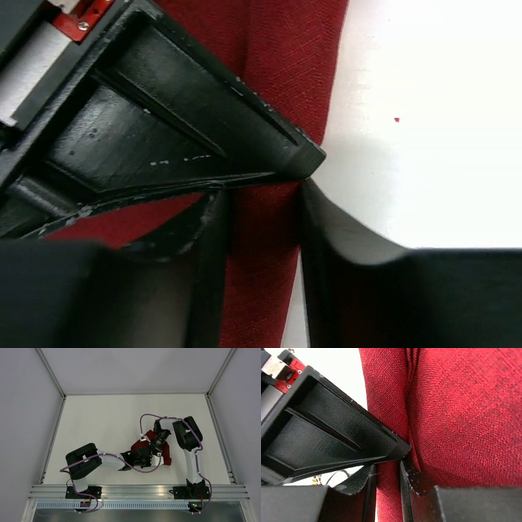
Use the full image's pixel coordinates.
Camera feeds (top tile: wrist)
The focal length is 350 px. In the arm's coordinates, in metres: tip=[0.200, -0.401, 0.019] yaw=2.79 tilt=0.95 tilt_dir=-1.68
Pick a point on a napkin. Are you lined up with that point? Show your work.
Napkin: pixel (280, 30)
Spot straight below the gripper: (262, 180)
Error right in the picture ≈ 0.015 m
Error up in the picture ≈ 0.057 m
Picture right, in the arm's axes = (cos(yaw), sin(yaw)) = (cos(2.79), sin(2.79)) = (-0.939, 0.344)
Picture up, in the arm's axes = (-sin(yaw), cos(yaw)) = (-0.344, -0.939)
Move = error right × picture right + error up × picture up = 0.015 × (-0.939, 0.344) + 0.057 × (-0.344, -0.939) = (-0.034, -0.048) m
Goal = tip + move = (0.200, -0.401) + (-0.034, -0.048) = (0.166, -0.449) m
Length of the move = √((-0.034)² + (-0.048)²) = 0.059 m
Lined up (within 0.02 m)? 0.059 ≥ 0.02, so no
